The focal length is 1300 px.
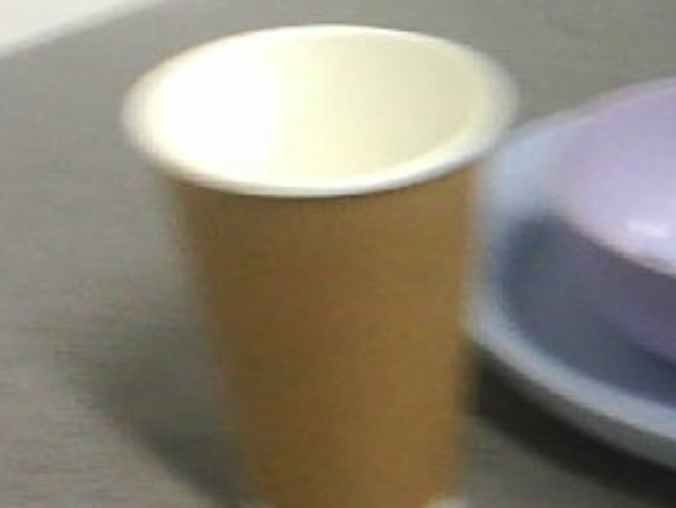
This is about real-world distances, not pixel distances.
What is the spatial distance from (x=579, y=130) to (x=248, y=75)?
0.144m

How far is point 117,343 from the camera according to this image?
0.459 meters

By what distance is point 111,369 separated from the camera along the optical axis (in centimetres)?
44.4

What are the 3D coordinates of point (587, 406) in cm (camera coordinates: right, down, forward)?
(7.0, 4.3, 37.3)

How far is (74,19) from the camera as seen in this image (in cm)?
72.2

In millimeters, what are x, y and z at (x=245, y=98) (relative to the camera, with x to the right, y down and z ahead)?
(-25, -42, 354)

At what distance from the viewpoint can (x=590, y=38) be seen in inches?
26.00

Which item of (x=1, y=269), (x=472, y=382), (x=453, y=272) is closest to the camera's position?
(x=453, y=272)

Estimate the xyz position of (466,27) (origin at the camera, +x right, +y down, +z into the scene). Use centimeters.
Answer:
(6.5, -11.5, 68.1)

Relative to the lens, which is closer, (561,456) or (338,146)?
(338,146)

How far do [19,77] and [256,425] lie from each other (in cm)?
37.6

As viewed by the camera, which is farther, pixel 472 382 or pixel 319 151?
pixel 472 382

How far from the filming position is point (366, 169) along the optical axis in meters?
0.357

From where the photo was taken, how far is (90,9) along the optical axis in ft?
2.384

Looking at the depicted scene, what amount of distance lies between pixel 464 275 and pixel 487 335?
8.8 centimetres

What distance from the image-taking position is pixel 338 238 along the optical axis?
0.293 m

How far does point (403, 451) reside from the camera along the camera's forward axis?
33.8 cm

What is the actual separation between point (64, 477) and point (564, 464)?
152 mm

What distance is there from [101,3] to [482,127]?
18.56 inches

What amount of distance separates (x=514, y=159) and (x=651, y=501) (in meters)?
0.166

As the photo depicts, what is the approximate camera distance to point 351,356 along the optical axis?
1.027 ft

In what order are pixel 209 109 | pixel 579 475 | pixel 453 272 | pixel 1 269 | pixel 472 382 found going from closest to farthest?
pixel 453 272 < pixel 209 109 < pixel 579 475 < pixel 472 382 < pixel 1 269
